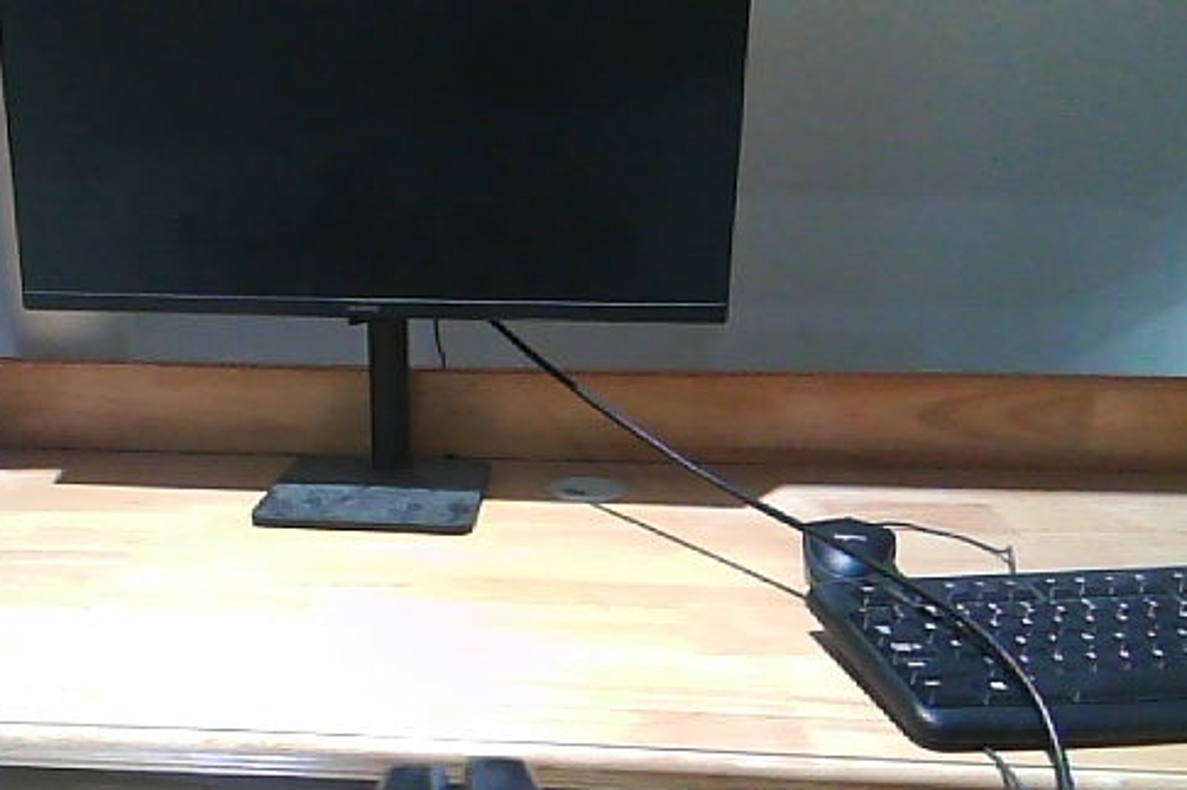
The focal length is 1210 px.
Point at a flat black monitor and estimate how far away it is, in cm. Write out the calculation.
Pixel: (370, 150)
Endpoints: (18, 265), (730, 265)
Size in pixels = 730 - 18 = 712 px
Actual size ≈ 54.4 cm
Depth = focal length * actual size / size in pixels = 1210 * 54.4 / 712 = 92.4 cm
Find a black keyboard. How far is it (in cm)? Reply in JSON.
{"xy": [1065, 649], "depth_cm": 68.6}
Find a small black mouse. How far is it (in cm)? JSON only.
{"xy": [848, 544], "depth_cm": 83.7}
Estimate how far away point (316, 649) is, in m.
0.730
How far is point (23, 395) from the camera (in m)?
1.118
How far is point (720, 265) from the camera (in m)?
0.900
